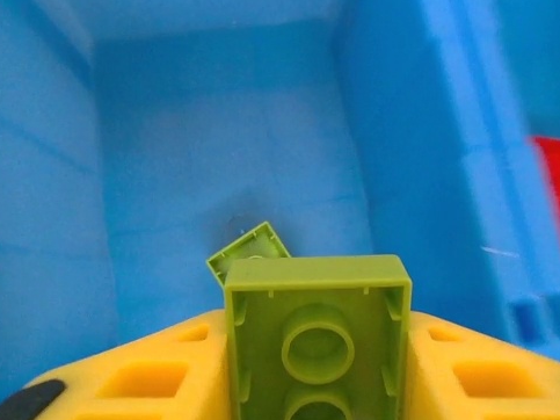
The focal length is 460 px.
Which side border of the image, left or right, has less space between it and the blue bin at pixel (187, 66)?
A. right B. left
B.
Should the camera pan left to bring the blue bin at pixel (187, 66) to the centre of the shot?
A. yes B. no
A.
